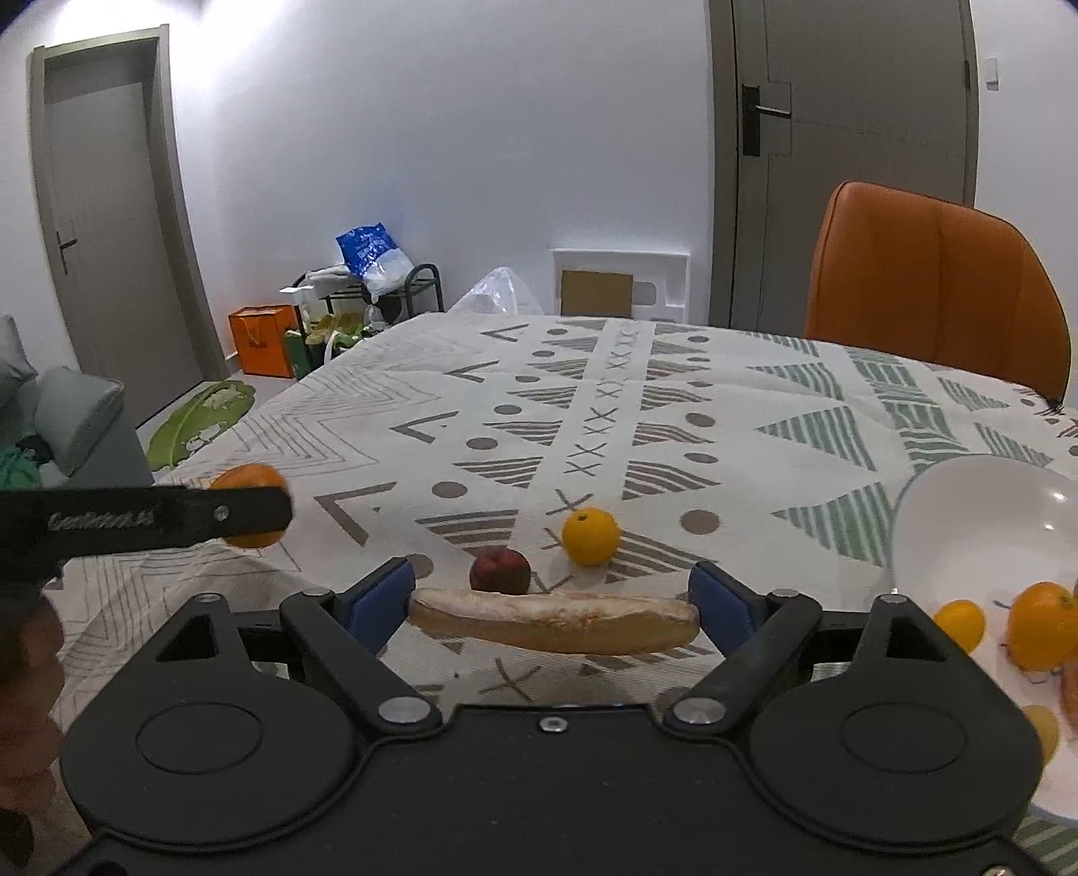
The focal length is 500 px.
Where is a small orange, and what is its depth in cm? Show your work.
Location: (589, 534)
Edges: (591, 507), (591, 566)
Apparent span = 566 - 507 = 59 px
True span ≈ 2.6 cm
Distance from the camera = focal length * true span / apparent span = 500 * 2.6 / 59 = 22.0 cm
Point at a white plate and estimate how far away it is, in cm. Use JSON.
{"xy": [982, 527], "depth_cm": 18.5}
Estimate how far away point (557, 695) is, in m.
0.169
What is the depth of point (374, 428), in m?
0.332
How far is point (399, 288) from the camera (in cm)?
178.3
